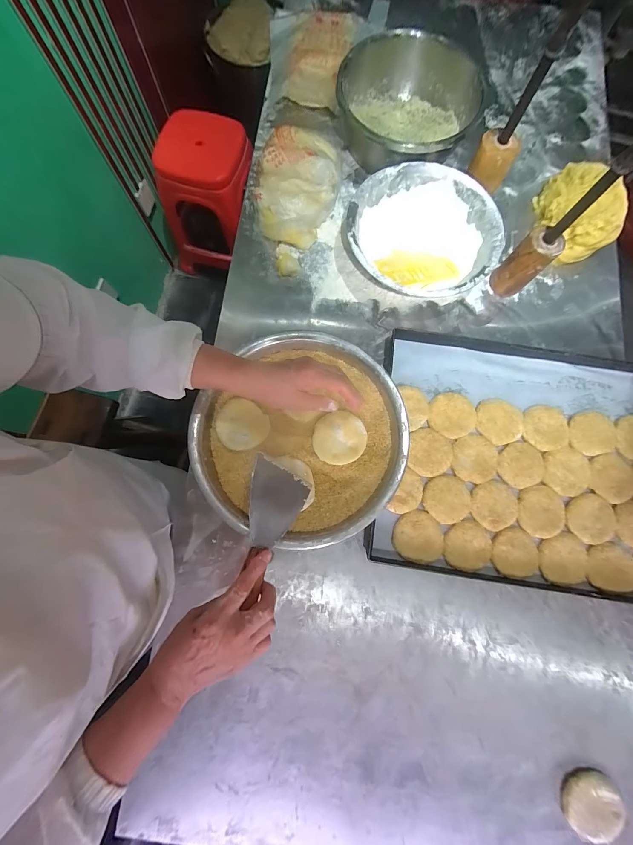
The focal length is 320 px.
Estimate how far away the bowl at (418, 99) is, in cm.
67.3
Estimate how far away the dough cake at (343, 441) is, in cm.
51.4
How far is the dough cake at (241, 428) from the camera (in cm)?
51.1
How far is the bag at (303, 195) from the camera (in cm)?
65.3
